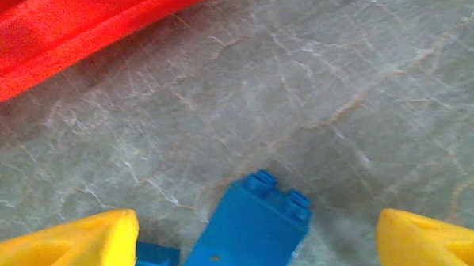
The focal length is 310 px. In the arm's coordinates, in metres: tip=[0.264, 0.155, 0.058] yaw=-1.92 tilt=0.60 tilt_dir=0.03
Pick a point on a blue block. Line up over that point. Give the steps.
Blue block: pixel (240, 257)
Spot straight below the gripper: (267, 213)
Error right in the picture ≈ -0.009 m
Error up in the picture ≈ -0.015 m
Picture right, in the arm's axes = (cos(yaw), sin(yaw)) = (cos(-1.92), sin(-1.92)) = (-0.342, -0.940)
Picture up, in the arm's axes = (-sin(yaw), cos(yaw)) = (0.940, -0.342)
Move = error right * picture right + error up * picture up = -0.009 * (-0.342, -0.940) + (-0.015) * (0.940, -0.342) = (-0.011, 0.014) m
New position = tip + move = (0.264, 0.155) + (-0.011, 0.014) = (0.253, 0.169) m
Distance to move = sqrt((-0.011)^2 + 0.014^2) = 0.018 m
Lined up to begin with (within 0.02 m)? 0.018 < 0.02, so yes
